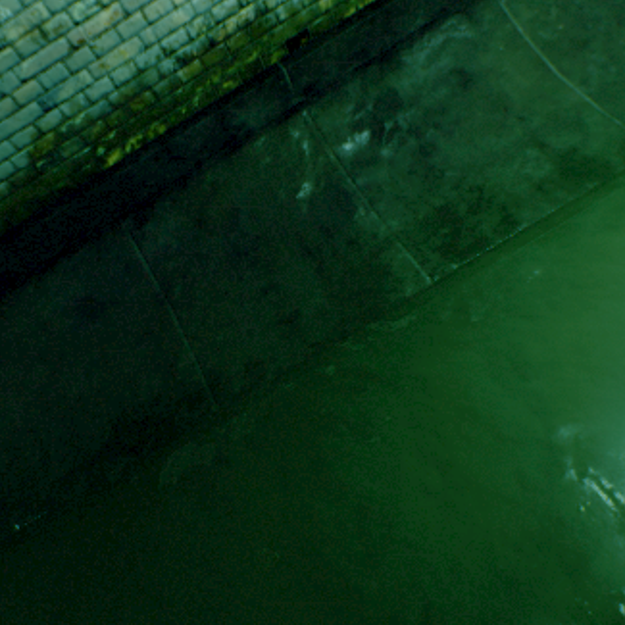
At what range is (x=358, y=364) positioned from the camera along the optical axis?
315 cm

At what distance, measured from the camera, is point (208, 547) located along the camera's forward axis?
281 cm

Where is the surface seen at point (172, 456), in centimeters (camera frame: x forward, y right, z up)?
(315, -75, -77)

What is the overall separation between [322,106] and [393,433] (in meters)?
1.94

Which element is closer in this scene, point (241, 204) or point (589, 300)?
point (589, 300)

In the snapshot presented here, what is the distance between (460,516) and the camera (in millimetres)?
2596

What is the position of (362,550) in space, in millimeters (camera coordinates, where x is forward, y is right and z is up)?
(2620, 200, -1029)

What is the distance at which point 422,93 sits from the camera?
366 cm

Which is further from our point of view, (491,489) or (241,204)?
(241,204)

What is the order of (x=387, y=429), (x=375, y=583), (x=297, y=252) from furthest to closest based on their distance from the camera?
1. (x=297, y=252)
2. (x=387, y=429)
3. (x=375, y=583)

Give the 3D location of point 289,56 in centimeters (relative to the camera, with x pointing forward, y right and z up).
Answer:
(360, -16, 145)

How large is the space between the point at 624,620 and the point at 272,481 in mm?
1482

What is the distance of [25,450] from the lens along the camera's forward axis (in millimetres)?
3258

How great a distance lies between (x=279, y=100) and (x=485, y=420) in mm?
2138

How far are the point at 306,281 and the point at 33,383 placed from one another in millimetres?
1694

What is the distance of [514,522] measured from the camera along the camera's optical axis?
99.6 inches

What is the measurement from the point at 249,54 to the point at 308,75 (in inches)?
14.4

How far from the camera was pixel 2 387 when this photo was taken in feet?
11.3

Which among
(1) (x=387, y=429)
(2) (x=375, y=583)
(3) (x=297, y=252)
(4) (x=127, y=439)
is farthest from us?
(3) (x=297, y=252)

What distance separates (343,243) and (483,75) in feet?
4.11

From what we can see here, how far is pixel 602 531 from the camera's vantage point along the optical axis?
7.97 ft

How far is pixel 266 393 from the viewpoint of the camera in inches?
125

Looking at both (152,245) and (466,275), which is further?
(152,245)
